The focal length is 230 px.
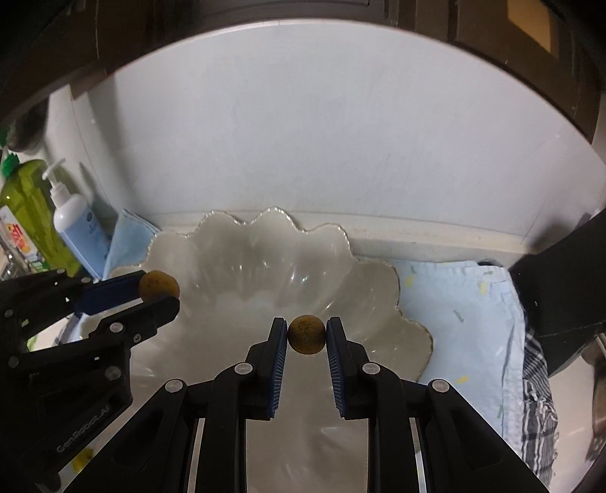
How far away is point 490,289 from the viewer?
0.671 ft

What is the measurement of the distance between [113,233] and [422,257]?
1.370ft

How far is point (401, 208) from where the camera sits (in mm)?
225

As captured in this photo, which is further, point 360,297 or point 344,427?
point 360,297

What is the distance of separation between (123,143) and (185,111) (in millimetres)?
90

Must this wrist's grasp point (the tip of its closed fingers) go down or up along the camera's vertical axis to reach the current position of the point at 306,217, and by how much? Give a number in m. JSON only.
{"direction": "up", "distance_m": 0.082}

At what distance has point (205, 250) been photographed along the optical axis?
0.730ft

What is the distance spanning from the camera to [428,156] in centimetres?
17.5

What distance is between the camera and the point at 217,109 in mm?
154

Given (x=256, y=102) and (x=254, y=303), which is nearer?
(x=256, y=102)

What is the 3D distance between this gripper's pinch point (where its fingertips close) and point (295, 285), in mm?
92

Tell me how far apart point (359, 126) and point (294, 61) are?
0.245 ft

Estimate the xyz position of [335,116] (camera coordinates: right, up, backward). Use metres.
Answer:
(0.023, 0.115, -0.159)

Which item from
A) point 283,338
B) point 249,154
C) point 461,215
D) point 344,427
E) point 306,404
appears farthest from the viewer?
point 461,215

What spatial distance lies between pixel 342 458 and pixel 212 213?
243mm

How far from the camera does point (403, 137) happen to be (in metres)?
0.166

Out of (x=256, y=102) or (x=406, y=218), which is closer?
(x=256, y=102)

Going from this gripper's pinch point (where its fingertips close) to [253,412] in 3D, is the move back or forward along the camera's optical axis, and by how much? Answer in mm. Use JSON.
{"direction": "back", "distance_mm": 63}

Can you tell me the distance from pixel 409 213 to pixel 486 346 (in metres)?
0.171

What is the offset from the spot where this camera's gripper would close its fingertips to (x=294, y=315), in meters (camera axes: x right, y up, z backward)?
(-0.012, -0.014, -0.084)

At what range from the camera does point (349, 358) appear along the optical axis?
0.085 meters

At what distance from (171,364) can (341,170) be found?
0.240 meters

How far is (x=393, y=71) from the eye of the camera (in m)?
0.122

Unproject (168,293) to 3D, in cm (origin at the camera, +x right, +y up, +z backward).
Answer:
(-8.5, -2.0, -12.5)

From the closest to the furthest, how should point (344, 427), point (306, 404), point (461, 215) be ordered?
point (344, 427)
point (306, 404)
point (461, 215)

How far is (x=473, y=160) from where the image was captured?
0.167m

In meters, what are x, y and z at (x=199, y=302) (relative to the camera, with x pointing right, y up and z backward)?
(-0.111, -0.042, -0.221)
